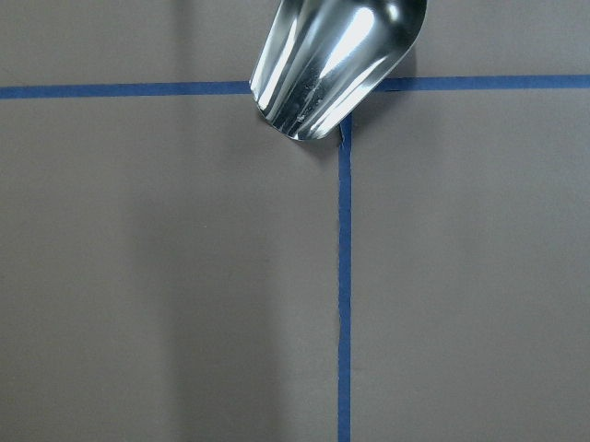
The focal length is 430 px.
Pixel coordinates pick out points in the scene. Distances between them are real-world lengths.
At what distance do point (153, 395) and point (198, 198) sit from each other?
17.0cm

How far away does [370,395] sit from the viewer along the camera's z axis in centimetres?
34.3

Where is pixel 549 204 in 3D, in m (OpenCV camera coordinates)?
(0.195, -0.011, 0.327)

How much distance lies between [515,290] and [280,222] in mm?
191

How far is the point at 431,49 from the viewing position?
1.073 feet

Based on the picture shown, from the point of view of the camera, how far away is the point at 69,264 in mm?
356

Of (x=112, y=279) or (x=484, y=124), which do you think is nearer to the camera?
(x=484, y=124)

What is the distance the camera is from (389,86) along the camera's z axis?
330mm

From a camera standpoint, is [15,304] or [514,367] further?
[15,304]

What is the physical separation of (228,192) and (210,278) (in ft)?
0.235

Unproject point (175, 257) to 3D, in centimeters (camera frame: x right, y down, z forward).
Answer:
(-9.9, 3.1, 35.0)

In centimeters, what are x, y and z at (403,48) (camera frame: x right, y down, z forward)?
(7.5, -12.0, 29.7)

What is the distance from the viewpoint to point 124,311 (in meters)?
0.355

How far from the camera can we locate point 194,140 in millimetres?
344

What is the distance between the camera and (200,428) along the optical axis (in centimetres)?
35.4

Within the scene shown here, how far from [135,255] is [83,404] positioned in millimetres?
137

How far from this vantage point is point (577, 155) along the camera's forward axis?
32.3 centimetres

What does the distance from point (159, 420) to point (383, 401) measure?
0.611 ft

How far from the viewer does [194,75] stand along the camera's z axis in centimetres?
34.2

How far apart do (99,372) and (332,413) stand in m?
0.198

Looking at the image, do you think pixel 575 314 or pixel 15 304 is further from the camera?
pixel 15 304
